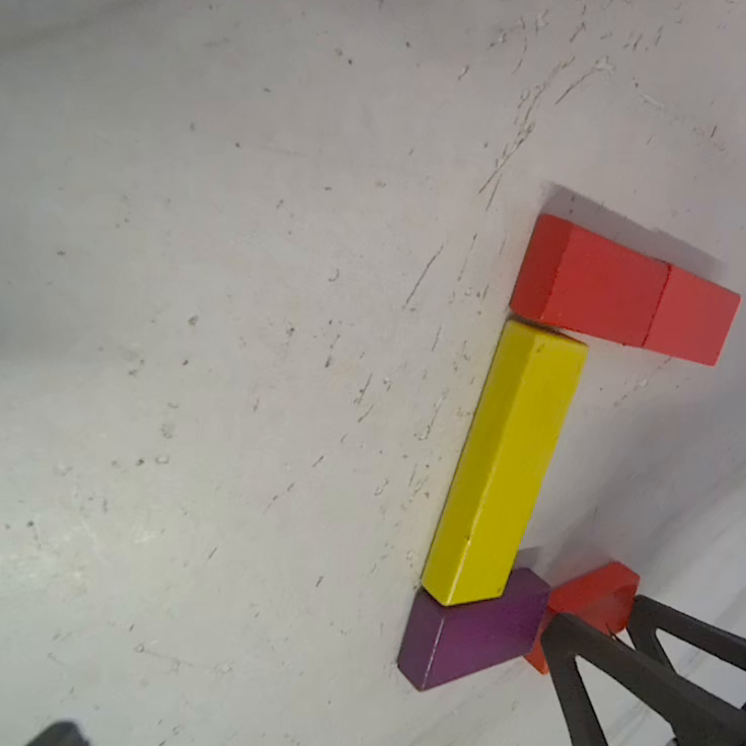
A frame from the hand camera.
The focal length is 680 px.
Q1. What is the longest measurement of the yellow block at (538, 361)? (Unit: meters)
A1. 0.089 meters

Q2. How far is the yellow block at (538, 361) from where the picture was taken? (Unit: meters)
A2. 0.211 meters

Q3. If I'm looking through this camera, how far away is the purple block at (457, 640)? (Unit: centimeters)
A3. 23.3 centimeters

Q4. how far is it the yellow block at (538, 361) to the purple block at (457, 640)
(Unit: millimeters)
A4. 95 millimeters

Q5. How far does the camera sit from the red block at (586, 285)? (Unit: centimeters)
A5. 21.1 centimeters

